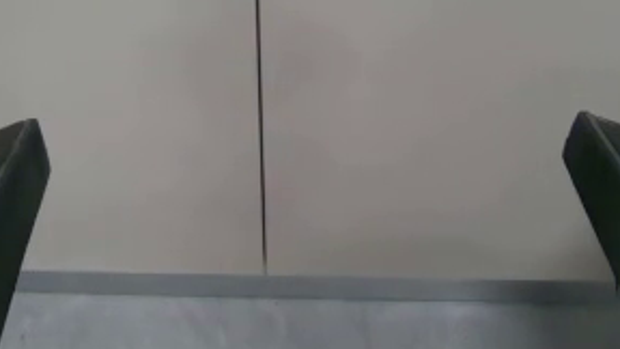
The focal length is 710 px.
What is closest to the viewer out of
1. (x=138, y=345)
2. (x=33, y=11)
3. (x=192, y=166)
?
(x=33, y=11)

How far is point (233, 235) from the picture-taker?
69.8 centimetres

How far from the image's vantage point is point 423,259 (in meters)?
0.73

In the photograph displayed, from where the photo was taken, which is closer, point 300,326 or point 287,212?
point 287,212

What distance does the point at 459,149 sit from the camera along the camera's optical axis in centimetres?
62.0

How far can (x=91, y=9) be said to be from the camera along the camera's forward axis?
51.0 cm

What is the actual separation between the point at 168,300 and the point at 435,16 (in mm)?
511

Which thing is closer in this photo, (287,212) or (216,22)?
(216,22)

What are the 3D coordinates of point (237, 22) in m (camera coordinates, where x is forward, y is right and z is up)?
(0.522, -0.055, 0.114)

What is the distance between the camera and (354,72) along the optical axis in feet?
1.83

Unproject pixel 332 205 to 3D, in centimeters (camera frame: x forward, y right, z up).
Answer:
(67.0, 1.9, -2.9)

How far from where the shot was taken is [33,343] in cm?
81.2

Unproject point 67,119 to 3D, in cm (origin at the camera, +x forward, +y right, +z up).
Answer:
(58.3, -20.6, 4.7)

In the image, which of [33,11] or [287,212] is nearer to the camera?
[33,11]

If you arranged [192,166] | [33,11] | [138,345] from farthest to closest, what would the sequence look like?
[138,345]
[192,166]
[33,11]

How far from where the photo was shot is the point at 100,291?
0.86m

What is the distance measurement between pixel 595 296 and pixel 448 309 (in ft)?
0.56

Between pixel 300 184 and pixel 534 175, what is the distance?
210mm

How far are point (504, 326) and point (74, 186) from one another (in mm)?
519

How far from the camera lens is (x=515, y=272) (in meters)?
0.74

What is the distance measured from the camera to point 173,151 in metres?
0.61

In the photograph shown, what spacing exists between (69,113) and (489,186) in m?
0.38

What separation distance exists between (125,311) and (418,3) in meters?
0.54
